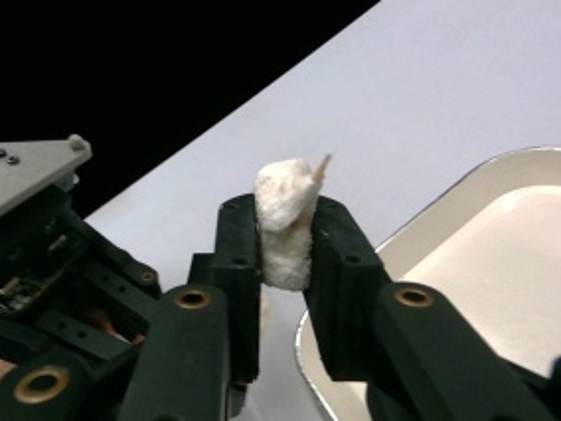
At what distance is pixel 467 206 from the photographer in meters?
0.212

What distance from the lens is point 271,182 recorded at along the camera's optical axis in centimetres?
9.9

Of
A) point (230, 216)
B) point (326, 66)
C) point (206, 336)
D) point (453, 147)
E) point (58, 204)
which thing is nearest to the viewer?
point (206, 336)

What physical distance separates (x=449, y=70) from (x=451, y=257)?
0.184m

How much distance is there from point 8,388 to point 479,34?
1.262 ft

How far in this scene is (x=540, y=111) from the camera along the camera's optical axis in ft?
0.819

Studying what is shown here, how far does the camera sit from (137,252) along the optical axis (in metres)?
0.362

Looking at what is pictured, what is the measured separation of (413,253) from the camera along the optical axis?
0.684 ft

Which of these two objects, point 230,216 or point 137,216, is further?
point 137,216

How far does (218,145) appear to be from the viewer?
1.449 ft

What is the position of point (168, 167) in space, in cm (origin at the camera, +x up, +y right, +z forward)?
(4.8, -12.3, 46.2)

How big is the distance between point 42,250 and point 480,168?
0.683ft

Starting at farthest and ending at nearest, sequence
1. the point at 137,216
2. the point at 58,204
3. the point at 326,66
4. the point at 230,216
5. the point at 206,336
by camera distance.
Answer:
the point at 326,66 → the point at 137,216 → the point at 58,204 → the point at 230,216 → the point at 206,336

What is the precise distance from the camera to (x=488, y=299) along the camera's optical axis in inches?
7.10

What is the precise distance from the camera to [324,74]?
0.441 metres

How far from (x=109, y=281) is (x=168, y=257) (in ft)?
0.433

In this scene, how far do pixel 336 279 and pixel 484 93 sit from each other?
10.05 inches

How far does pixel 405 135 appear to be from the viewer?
0.296 metres

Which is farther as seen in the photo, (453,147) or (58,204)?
(453,147)

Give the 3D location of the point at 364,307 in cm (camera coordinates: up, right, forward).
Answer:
(-1.7, 1.5, 7.8)

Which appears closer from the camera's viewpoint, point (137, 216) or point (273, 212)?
point (273, 212)

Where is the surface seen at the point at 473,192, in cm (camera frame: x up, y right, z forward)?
(0.9, 9.1, 21.2)

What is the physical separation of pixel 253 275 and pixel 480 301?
0.454 ft
